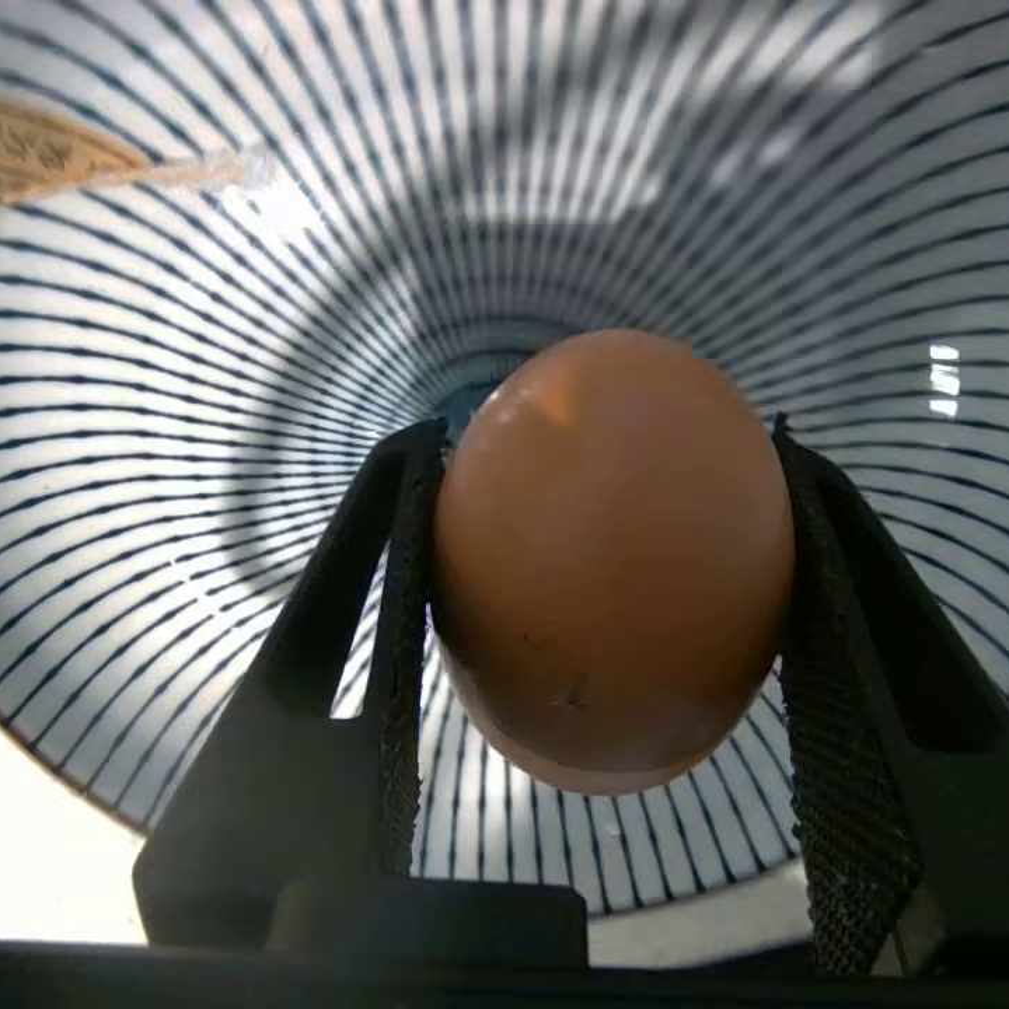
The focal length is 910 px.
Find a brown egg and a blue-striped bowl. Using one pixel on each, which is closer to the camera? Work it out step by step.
Brown egg: at (610, 561), depth ≈ 9.7 cm
Blue-striped bowl: at (177, 280), depth ≈ 13.1 cm
Compare the depths: 9.7 < 13.1
Closer to the camera: brown egg
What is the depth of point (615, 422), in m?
0.099
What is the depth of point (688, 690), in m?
0.102
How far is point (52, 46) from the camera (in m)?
0.113
